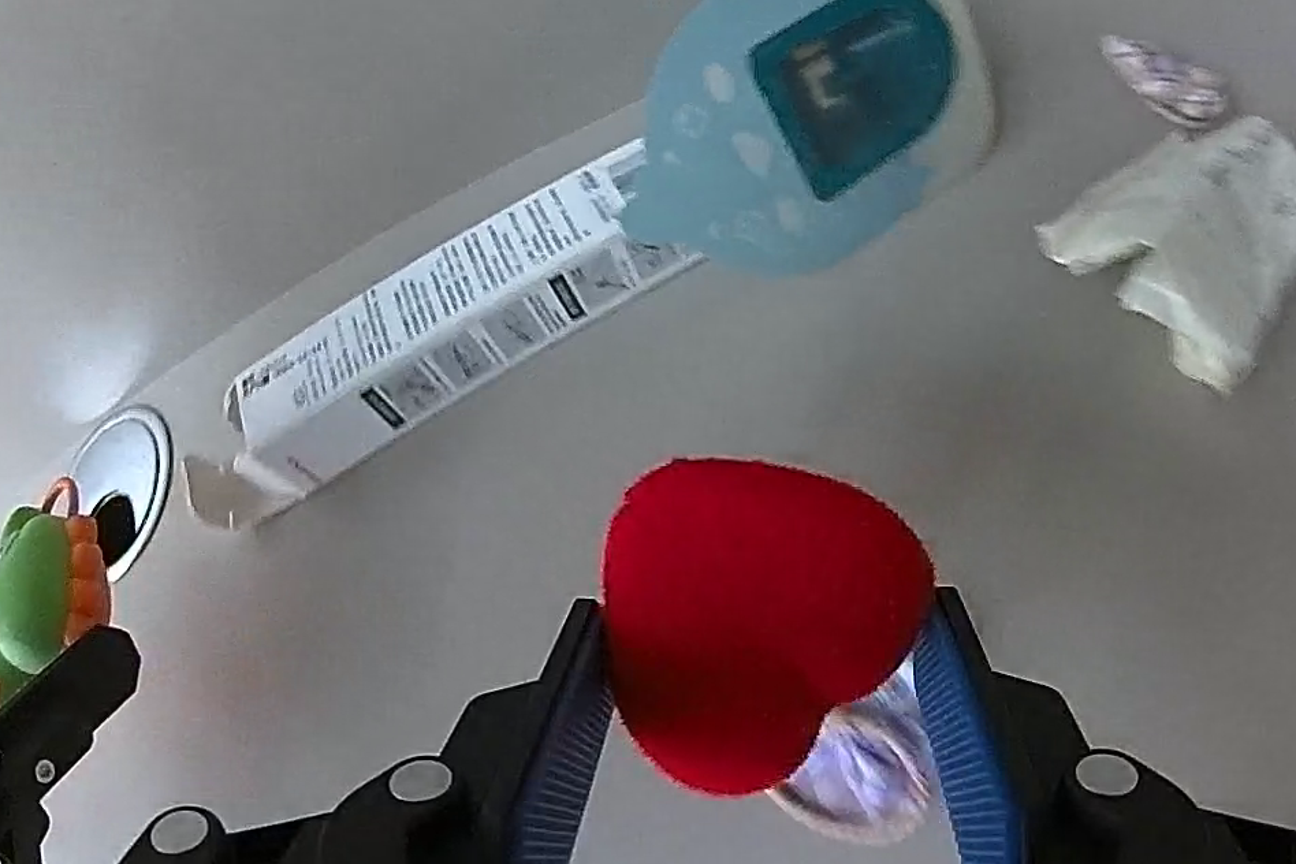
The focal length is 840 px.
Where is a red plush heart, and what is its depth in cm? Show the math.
Pixel: (767, 596)
Edge pixels: (622, 717), (856, 489)
Size in pixels = √((856 - 622)² + (717 - 489)²) = 327 px
Actual size ≈ 4.5 cm
Distance = focal length × actual size / size in pixels = 840 × 4.5 / 327 = 11.6 cm
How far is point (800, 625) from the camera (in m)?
0.106
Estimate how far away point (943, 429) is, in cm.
19.6
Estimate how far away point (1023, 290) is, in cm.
20.9
